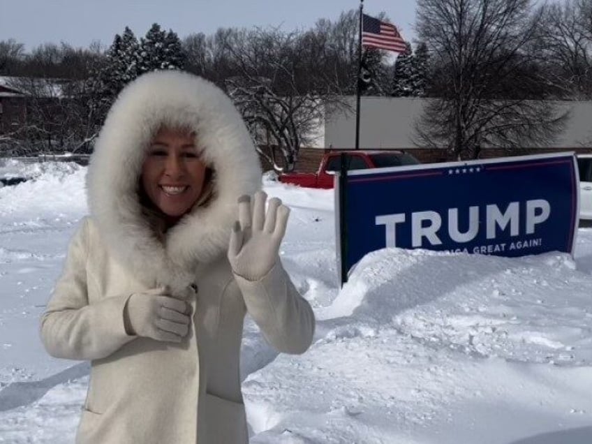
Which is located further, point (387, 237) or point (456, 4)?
point (456, 4)

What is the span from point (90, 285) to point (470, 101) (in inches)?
1268

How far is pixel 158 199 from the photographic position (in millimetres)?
1905

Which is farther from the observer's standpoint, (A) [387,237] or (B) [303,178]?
(B) [303,178]

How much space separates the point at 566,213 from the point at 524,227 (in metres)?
0.60

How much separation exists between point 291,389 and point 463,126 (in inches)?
1173

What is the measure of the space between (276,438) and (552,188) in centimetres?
535

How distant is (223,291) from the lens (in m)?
1.90

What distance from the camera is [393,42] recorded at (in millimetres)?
22188

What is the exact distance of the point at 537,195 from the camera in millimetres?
7805

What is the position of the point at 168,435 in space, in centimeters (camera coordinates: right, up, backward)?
(-32, -54, -183)

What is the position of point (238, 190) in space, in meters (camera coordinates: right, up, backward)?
(-0.15, 0.08, -1.89)

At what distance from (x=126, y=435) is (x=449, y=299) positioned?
483 centimetres

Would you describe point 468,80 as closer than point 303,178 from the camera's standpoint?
No

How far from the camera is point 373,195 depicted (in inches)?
273

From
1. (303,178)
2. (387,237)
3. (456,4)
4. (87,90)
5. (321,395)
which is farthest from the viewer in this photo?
(87,90)

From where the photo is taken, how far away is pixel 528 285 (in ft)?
21.8

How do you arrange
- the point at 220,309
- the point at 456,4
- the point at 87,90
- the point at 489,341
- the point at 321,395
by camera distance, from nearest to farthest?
the point at 220,309 < the point at 321,395 < the point at 489,341 < the point at 456,4 < the point at 87,90

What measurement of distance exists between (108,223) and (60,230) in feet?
35.2

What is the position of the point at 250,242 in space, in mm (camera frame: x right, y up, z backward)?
(-110, -50, -1741)

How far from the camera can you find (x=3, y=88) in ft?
215

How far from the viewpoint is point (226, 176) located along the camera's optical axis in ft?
6.24

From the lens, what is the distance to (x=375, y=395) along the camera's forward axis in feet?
13.9
